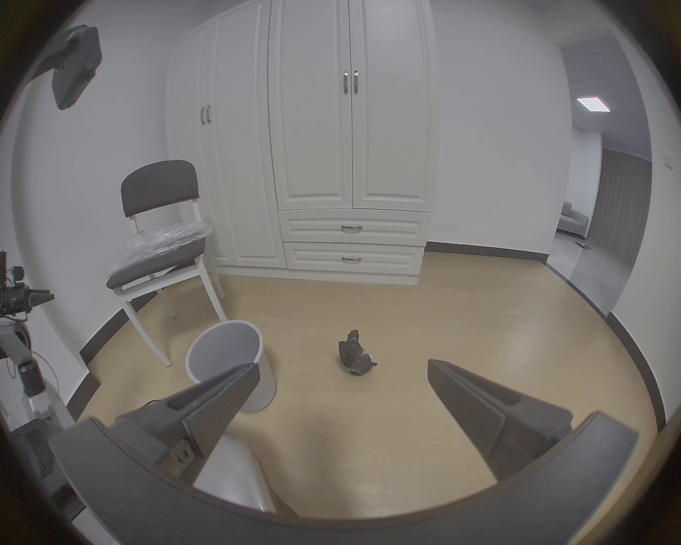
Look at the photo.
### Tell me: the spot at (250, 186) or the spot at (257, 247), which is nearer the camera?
the spot at (250, 186)

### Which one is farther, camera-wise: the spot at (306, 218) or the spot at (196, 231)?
the spot at (306, 218)

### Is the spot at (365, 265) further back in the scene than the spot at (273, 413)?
yes

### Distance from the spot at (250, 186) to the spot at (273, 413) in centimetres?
about 103.7 cm

